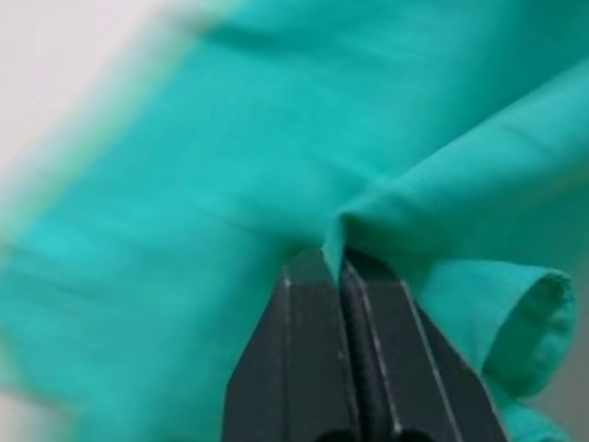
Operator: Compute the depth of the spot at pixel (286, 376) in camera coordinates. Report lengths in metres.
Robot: 0.061 metres
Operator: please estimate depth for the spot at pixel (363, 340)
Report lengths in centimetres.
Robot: 6.8 centimetres
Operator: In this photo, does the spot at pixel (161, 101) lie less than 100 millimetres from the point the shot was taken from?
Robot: no
